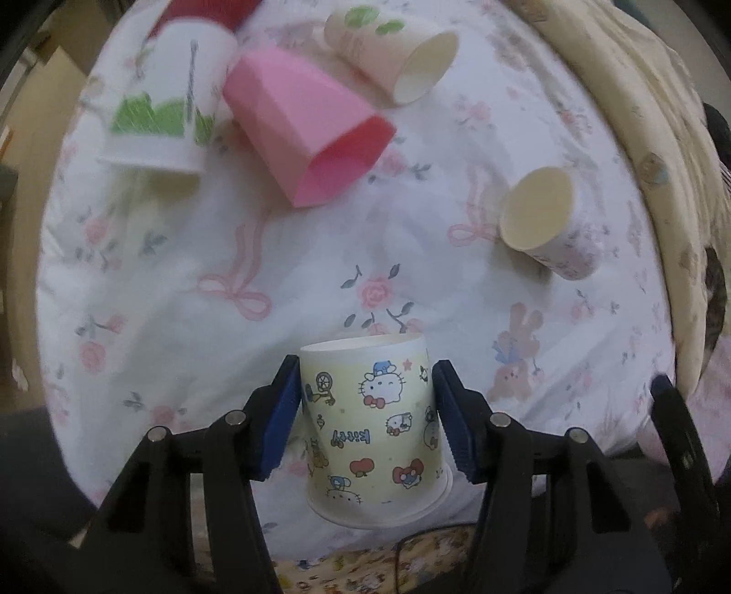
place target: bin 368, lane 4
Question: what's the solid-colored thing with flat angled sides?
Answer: It's a faceted cup lying on its side.

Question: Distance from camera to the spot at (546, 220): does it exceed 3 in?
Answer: Yes

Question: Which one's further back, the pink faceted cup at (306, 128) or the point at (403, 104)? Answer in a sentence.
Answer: For the pink faceted cup at (306, 128) versus the point at (403, 104), the deeper object is the point at (403, 104).

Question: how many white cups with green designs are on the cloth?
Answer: Two

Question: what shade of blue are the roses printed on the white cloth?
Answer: Pink

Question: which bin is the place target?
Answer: The place target is bin 368.

